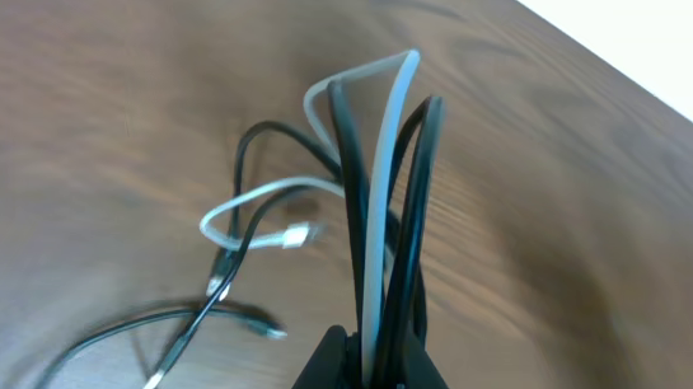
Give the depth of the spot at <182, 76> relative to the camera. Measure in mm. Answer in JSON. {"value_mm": 309}
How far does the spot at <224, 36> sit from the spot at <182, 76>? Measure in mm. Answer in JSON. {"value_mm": 47}
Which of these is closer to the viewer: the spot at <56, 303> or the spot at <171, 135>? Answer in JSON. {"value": "spot at <56, 303>"}
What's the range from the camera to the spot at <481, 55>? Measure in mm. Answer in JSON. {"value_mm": 416}
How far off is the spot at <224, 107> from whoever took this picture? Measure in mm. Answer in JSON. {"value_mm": 315}
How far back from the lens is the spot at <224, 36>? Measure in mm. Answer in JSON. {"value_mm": 326}
